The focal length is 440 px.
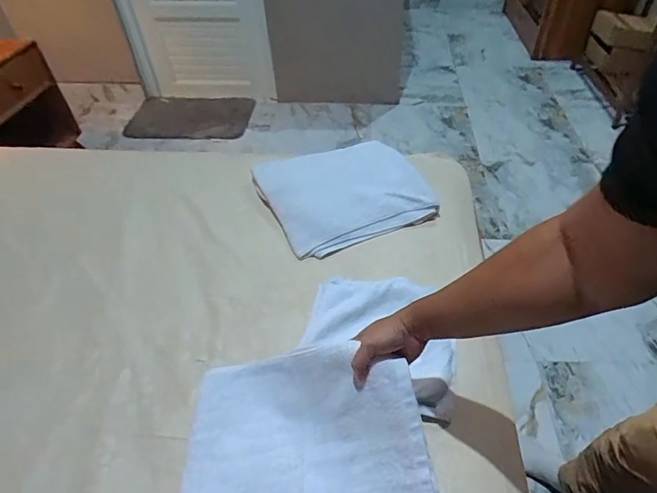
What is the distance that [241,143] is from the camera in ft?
6.46

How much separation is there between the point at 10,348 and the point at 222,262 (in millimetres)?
352

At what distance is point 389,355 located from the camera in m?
0.56

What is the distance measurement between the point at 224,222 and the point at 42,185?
58.8 centimetres

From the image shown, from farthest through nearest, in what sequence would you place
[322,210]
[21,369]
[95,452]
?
[322,210] > [21,369] > [95,452]

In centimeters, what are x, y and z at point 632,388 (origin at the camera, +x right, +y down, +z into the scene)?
(82.8, 38.7, 113.9)

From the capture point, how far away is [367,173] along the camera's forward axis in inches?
37.46

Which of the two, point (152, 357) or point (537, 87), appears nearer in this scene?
point (152, 357)

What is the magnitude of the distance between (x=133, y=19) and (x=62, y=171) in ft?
3.27

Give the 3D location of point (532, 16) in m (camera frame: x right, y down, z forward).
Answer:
(1.030, -1.157, 2.143)

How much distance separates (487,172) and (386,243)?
1.06 metres

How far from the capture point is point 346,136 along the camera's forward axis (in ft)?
6.34

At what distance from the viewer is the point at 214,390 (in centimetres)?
66.3

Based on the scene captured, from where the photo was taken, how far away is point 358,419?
1.903 feet

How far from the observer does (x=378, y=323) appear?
22.84 inches

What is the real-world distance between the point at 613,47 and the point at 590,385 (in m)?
1.73

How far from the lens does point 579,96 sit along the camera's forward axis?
209.9cm

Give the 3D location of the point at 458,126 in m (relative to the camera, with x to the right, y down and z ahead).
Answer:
(0.607, -0.558, 2.009)

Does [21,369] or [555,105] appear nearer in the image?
[21,369]

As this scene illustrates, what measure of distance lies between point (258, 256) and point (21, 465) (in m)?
0.45

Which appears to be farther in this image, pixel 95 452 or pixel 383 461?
pixel 95 452

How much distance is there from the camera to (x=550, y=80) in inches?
87.36

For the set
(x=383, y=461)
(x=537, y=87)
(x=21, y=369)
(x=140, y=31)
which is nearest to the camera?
(x=383, y=461)
